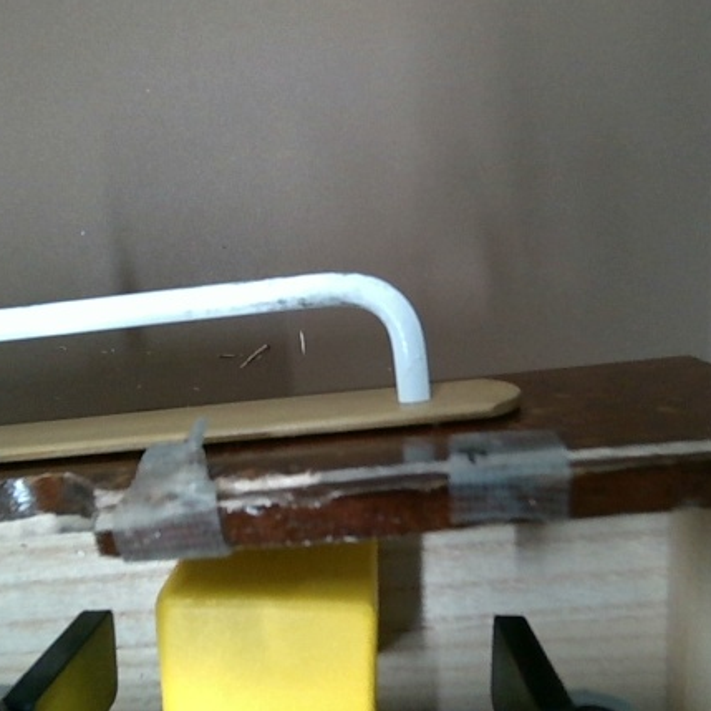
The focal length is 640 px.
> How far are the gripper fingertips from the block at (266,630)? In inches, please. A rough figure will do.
1
